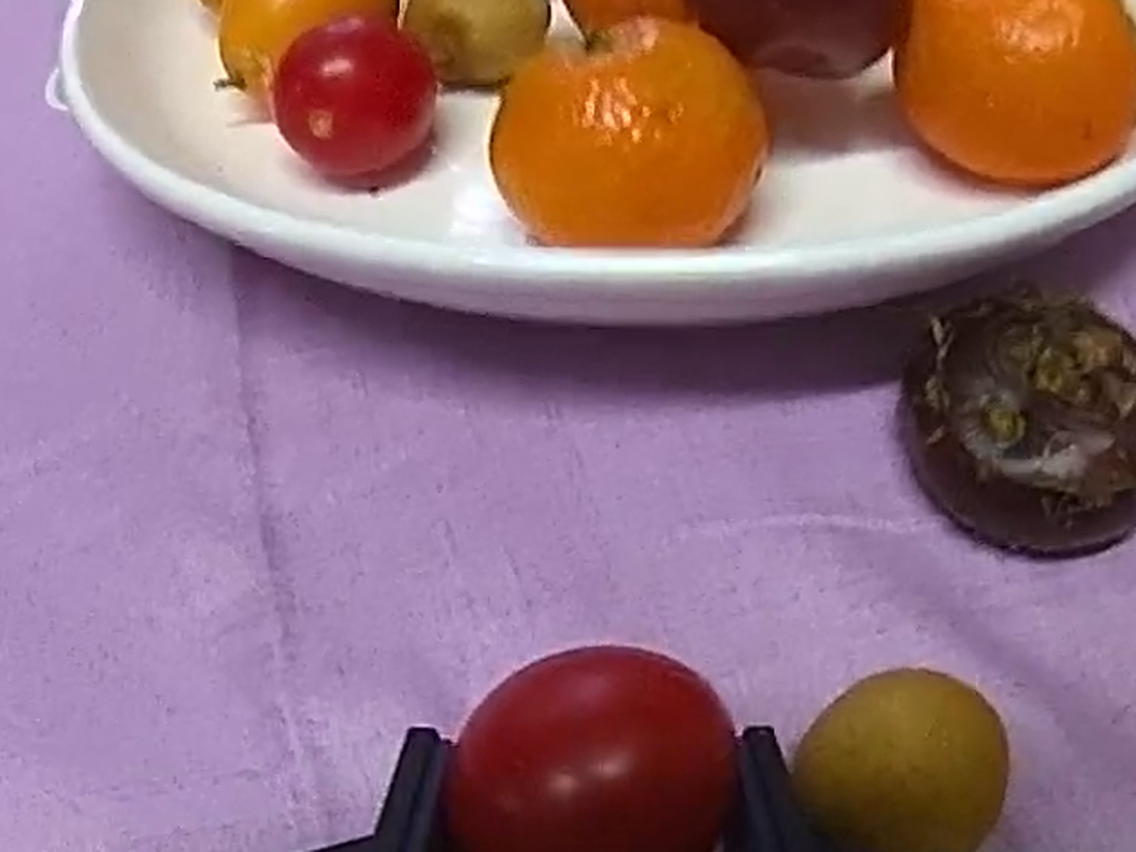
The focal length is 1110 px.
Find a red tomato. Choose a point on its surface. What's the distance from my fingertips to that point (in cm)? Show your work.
Where the fingertips would meet: pixel (583, 779), depth ~ 13.1 cm
Red tomato: pixel (586, 798), depth ~ 10.5 cm
Ahead = object depth - fingertip depth = 10.5 - 13.1 = -2.6 cm
Right of the fingertips ~ 0.0 cm
Down from the fingertips ~ -0.5 cm
Distance = sqrt(ahead**2 + right**2 + down**2) = sqrt((-2.6)**2 + 0.0**2 + (-0.5)**2) = 2.6 cm
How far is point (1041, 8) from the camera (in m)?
0.16
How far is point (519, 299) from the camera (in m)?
0.15
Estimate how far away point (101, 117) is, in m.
0.17
